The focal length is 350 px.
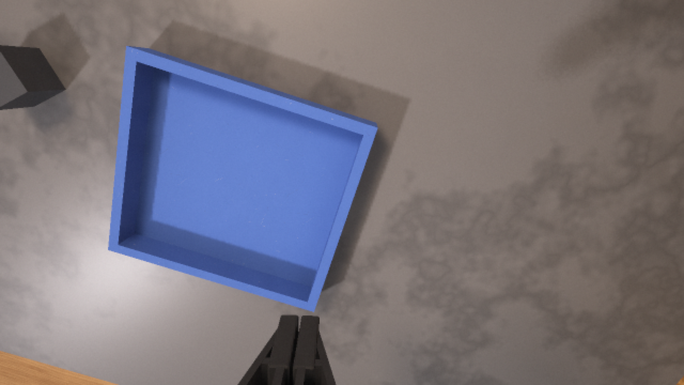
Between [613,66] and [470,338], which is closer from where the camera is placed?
[613,66]

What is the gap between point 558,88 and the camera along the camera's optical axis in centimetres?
20.0

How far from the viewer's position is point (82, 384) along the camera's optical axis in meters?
1.22

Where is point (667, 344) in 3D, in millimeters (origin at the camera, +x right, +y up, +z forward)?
(237, -111, 251)

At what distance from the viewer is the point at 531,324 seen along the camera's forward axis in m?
0.25

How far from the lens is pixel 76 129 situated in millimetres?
226

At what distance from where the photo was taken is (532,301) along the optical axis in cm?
24.6

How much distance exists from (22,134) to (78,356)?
0.19m

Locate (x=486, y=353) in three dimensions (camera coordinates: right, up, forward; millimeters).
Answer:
(110, -123, 264)

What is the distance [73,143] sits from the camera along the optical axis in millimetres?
229

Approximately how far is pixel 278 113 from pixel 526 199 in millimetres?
166

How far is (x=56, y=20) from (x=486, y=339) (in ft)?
1.16

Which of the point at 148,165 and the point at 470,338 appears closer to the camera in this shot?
the point at 148,165

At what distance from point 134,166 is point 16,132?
0.09 m

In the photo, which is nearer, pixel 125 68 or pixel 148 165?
pixel 125 68

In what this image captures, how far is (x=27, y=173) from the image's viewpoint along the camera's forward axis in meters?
0.24

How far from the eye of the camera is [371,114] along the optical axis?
0.693 feet
